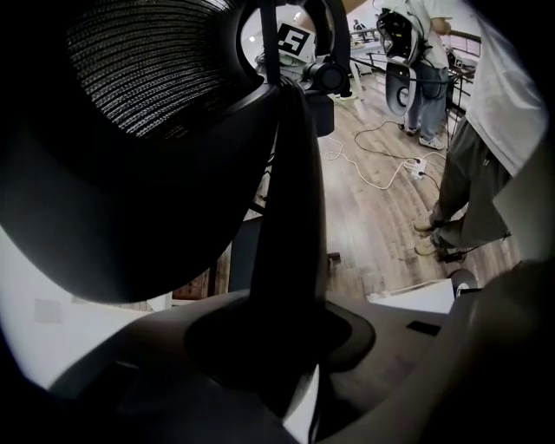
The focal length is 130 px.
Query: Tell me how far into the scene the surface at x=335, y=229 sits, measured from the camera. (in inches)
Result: 41.2
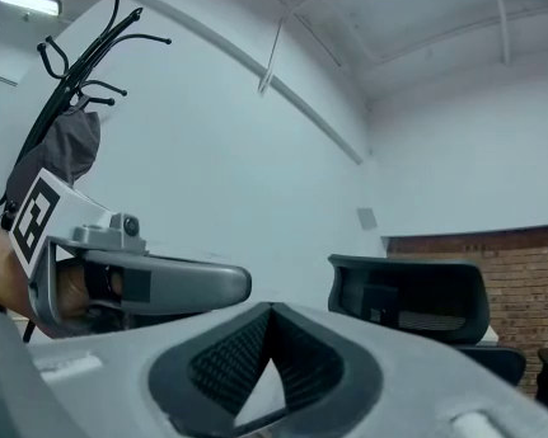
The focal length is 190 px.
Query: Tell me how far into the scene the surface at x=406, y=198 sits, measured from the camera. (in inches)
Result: 67.2
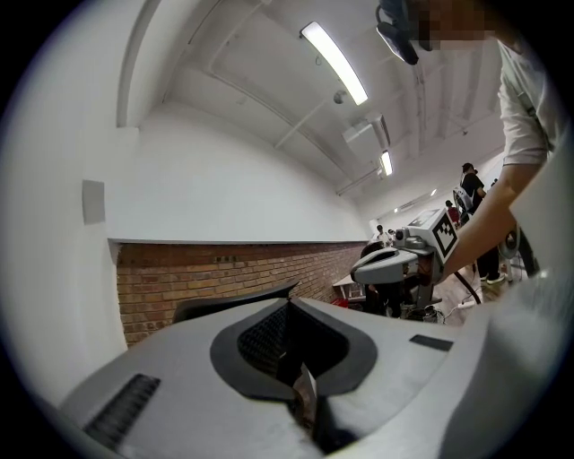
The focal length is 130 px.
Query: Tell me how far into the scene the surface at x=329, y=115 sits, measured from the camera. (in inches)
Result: 79.7
